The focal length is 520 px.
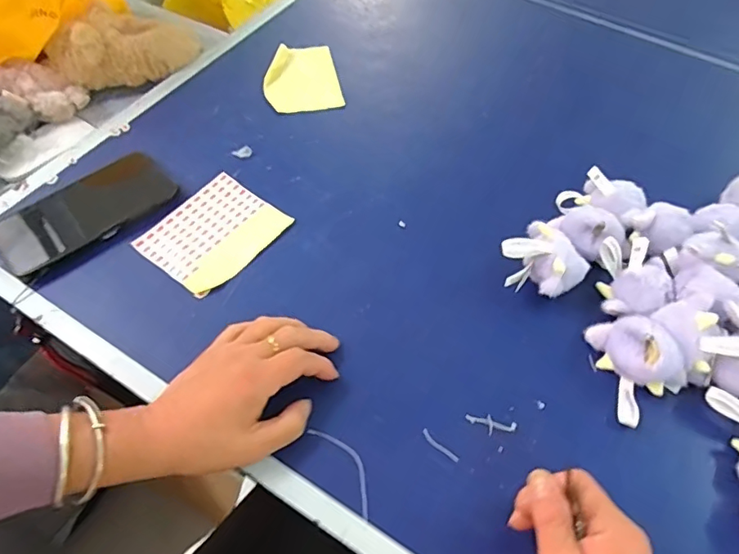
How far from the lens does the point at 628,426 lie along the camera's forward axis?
1.349 feet

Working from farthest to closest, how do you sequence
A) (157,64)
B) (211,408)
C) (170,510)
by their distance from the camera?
(170,510)
(157,64)
(211,408)

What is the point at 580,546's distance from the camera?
0.31m

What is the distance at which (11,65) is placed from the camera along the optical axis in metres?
0.61

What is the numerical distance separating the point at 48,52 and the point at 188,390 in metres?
0.50

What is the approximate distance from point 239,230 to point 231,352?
16.3cm

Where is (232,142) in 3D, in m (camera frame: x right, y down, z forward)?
(-0.151, -0.148, 0.573)

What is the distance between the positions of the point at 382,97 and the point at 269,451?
1.450ft

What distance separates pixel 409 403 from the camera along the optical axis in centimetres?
42.1

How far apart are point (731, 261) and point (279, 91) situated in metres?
0.50

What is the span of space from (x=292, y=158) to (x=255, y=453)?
32.2 cm

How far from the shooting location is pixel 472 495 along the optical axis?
1.261ft

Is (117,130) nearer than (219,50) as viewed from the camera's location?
Yes

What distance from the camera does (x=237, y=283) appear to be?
480 millimetres

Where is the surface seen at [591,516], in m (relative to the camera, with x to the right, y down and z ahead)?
(0.133, 0.144, 0.312)

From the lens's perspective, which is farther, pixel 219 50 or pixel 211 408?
pixel 219 50

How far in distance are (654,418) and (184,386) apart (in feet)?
1.21

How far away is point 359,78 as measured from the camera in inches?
25.87

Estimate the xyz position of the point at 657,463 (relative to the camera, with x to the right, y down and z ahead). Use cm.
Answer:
(22.2, 14.4, 40.1)

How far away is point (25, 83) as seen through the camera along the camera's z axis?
60.3 centimetres

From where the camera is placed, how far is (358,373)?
17.05 inches

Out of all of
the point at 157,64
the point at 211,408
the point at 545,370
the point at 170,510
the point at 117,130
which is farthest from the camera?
the point at 170,510
